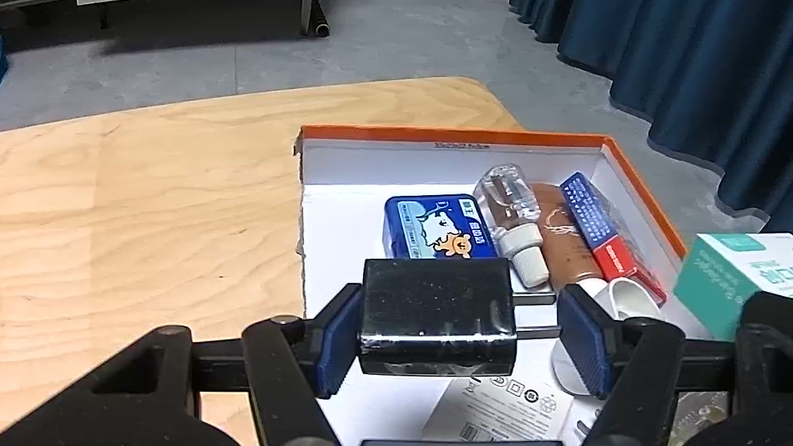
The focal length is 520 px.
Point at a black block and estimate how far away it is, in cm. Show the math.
Location: (437, 318)
Edges: (360, 318), (514, 316)
Size in the image = √((514 - 360)² + (318 - 316)²) = 154 px
Physical size ≈ 4.2 cm
Depth = focal length · physical size / size in the image = 520 · 4.2 / 154 = 14.2 cm
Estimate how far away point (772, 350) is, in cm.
8.2
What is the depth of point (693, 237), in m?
1.01
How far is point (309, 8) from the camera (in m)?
1.31
